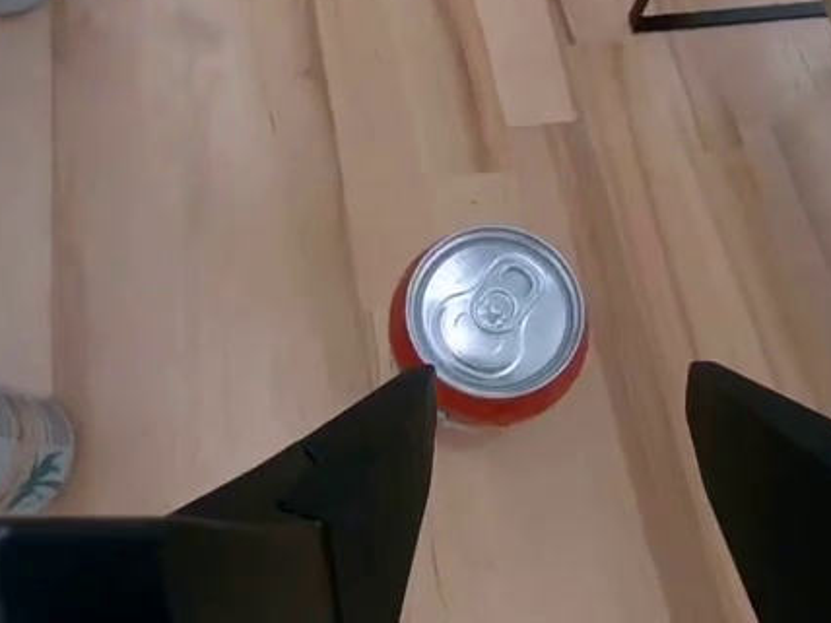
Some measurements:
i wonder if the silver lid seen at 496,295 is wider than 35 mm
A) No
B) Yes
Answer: B
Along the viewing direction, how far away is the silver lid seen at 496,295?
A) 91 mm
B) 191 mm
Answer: B
